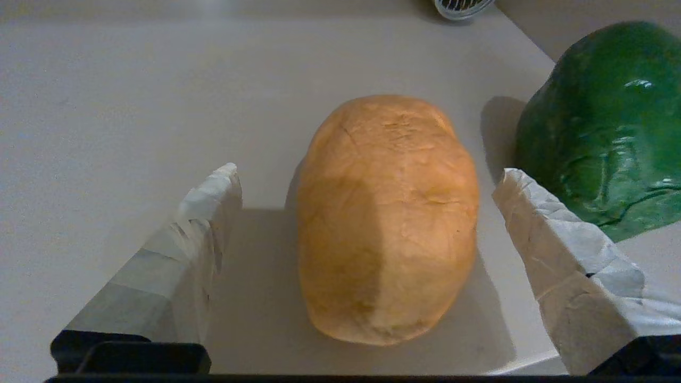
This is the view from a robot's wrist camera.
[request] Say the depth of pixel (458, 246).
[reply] 98 millimetres
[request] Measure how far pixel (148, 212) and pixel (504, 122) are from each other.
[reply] 207 millimetres
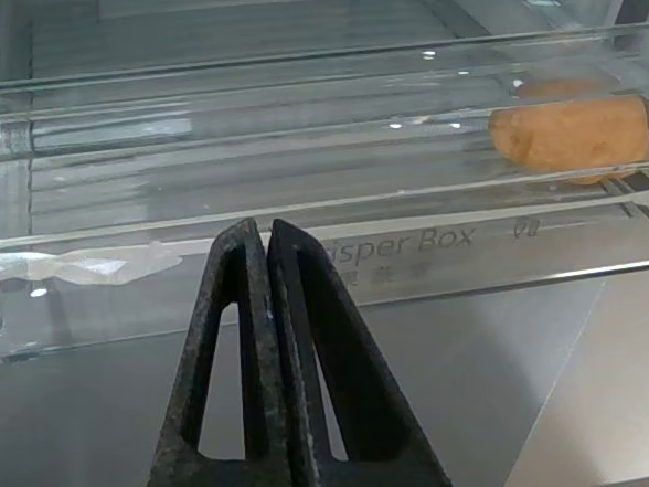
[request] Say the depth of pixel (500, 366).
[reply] 738 millimetres
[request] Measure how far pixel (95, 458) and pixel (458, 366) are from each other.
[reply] 363 millimetres
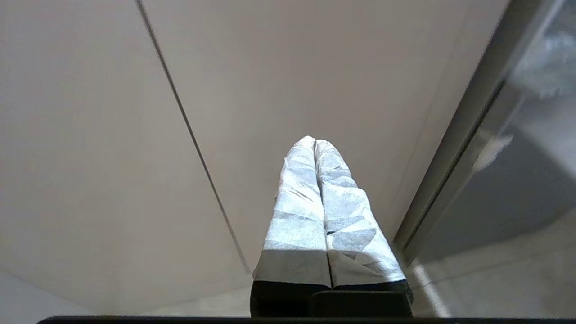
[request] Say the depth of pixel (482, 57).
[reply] 527 millimetres
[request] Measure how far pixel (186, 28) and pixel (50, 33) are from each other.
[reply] 160 millimetres
